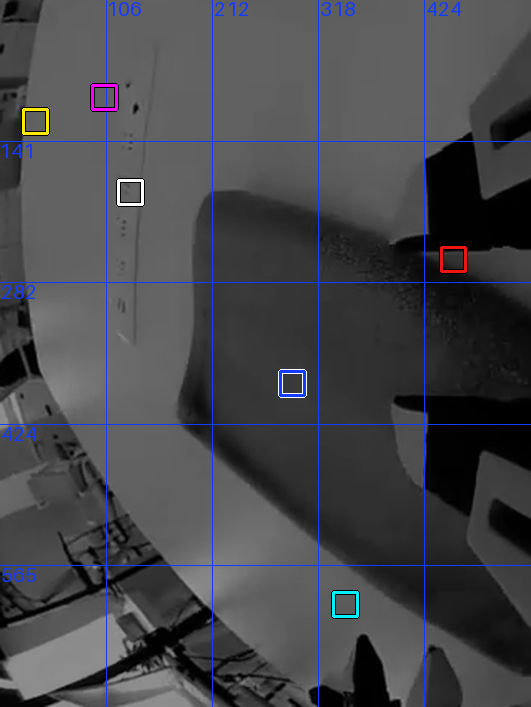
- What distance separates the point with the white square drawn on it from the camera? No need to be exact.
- Estimated at 274 mm.
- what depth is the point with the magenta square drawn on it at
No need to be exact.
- About 264 mm from the camera.
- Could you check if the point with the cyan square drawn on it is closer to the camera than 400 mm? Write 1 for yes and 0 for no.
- 1
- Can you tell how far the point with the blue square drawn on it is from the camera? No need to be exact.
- 185 mm, roughly.
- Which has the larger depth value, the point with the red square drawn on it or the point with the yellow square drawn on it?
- I think the point with the yellow square drawn on it.
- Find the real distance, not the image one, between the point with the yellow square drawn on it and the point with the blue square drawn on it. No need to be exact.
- The distance is about 685 mm.
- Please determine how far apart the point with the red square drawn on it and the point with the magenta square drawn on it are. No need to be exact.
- I'd say 360 mm.
